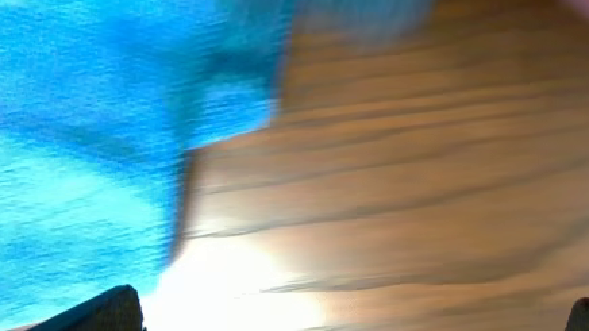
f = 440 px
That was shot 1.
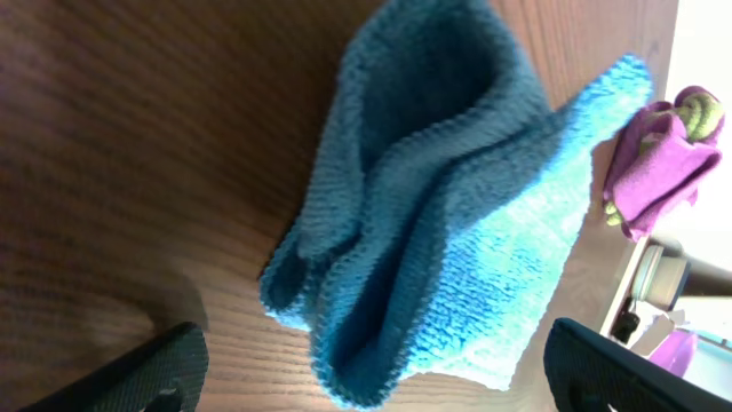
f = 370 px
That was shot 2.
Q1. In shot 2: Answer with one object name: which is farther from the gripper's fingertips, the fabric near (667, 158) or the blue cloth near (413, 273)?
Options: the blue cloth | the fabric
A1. the fabric

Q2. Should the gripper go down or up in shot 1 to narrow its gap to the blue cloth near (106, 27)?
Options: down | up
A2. up

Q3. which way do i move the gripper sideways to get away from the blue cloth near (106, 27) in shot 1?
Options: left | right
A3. right

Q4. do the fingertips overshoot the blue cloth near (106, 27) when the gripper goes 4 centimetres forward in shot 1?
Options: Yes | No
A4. No

